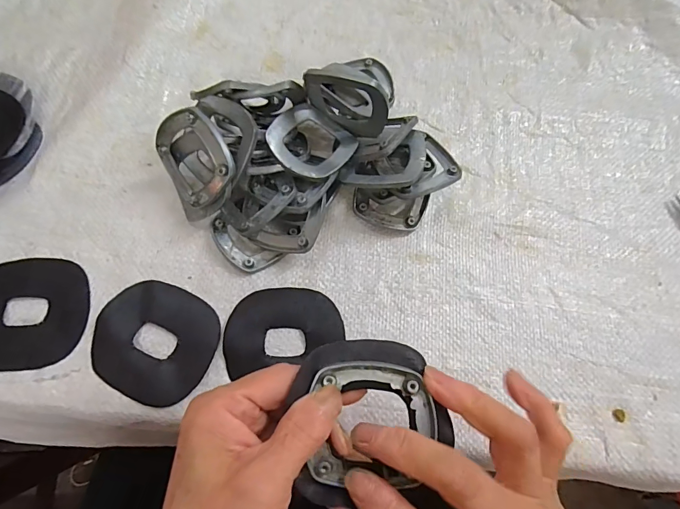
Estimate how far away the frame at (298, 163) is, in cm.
29.0
